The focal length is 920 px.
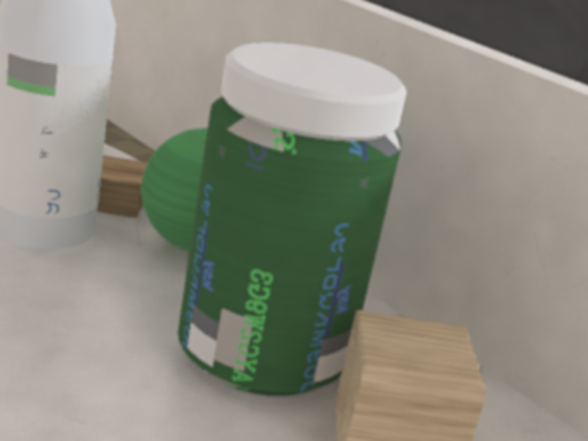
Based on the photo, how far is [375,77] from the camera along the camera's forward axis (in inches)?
12.25

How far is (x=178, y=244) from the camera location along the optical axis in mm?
408

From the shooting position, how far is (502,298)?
36.0 cm

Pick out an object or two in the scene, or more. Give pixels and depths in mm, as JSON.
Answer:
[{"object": "cube", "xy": [407, 399], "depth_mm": 286}, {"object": "jar", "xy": [289, 214], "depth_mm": 295}]

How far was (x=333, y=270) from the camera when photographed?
1.008 feet

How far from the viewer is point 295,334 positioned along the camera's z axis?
1.030 feet

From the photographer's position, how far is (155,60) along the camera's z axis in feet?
1.696

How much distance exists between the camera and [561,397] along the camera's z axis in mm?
346

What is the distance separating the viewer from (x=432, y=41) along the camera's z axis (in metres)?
0.368
